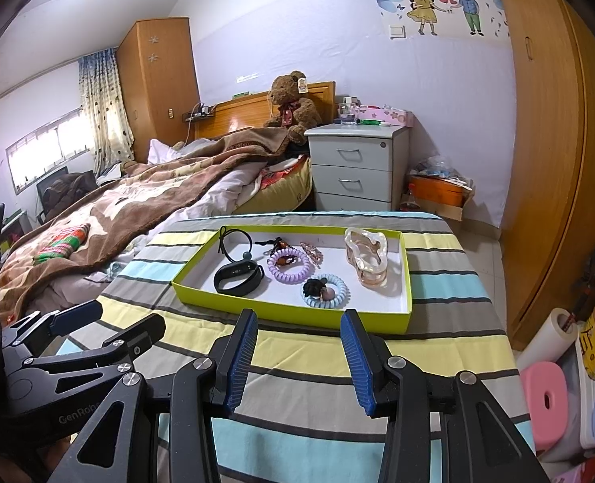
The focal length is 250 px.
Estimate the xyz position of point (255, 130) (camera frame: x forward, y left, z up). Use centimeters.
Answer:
(120.8, 22.0, 59.5)

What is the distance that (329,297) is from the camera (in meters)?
0.263

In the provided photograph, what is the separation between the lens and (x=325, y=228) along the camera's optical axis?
0.355m

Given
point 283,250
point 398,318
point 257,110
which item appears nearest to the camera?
point 398,318

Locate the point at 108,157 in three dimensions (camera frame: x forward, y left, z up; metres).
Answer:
(2.001, 2.070, 0.960)

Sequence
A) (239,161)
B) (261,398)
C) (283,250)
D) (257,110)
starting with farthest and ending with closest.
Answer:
(257,110)
(239,161)
(283,250)
(261,398)

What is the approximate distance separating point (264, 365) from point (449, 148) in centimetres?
139.8

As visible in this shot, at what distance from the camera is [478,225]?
3.841 ft

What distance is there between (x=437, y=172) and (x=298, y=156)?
2.422 ft

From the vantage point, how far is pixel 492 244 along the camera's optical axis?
1.087m

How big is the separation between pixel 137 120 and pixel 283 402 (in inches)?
107.88

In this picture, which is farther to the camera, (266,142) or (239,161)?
(266,142)

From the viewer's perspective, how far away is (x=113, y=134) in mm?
1946

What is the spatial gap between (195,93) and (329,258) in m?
2.434

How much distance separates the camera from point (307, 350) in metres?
0.221

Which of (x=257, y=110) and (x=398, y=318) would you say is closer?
(x=398, y=318)

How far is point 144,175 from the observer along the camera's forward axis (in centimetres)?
141.9

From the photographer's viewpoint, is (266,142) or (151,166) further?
(151,166)

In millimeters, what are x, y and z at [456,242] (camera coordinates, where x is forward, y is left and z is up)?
(336, -254, 1)

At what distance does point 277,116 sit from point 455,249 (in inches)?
49.31

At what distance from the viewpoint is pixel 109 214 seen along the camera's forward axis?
0.864 meters

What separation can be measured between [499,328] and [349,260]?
21.3 centimetres

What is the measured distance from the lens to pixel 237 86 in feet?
5.594
